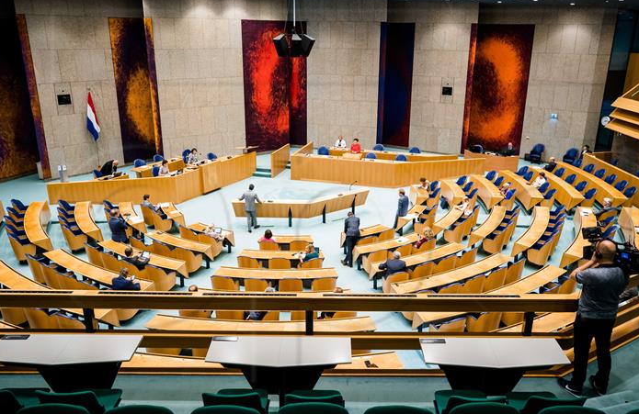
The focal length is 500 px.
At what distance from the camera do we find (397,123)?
22.2 meters

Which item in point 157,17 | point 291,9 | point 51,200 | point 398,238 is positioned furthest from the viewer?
point 291,9

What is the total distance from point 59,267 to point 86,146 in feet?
31.9

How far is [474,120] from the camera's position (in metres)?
21.7

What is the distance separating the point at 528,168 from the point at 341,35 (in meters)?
9.28

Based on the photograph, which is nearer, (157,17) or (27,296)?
(27,296)

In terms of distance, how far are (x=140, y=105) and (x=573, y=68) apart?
657 inches

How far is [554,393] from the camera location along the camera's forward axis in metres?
4.10

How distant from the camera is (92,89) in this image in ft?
57.1

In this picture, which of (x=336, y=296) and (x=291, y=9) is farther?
(x=291, y=9)

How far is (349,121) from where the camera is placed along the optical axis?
69.9 ft

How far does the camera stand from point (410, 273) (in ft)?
30.0

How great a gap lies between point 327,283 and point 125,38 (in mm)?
13732

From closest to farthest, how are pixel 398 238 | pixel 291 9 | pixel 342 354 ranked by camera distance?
pixel 342 354
pixel 398 238
pixel 291 9

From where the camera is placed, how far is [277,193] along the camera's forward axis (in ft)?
53.6

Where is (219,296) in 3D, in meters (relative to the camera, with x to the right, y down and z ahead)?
(-0.78, 0.70, 3.94)

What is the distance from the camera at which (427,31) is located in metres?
20.4

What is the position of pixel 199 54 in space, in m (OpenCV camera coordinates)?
(-4.43, -5.63, 18.46)

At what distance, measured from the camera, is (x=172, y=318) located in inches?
264

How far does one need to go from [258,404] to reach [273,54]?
18.7m

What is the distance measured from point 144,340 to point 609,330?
3727 millimetres

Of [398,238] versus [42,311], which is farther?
[398,238]

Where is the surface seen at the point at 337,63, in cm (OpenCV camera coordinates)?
(78, -600, 2071)
